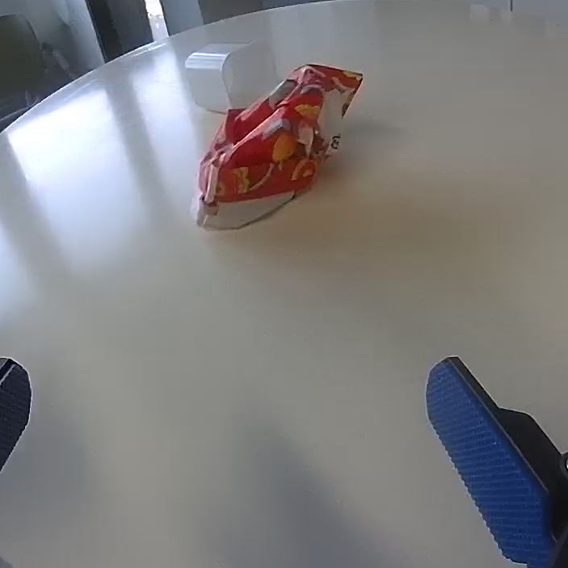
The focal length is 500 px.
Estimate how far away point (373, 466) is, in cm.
18.1
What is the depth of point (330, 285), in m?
0.268
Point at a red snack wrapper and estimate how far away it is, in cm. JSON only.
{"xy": [265, 153], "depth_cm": 30.3}
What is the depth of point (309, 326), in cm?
24.9
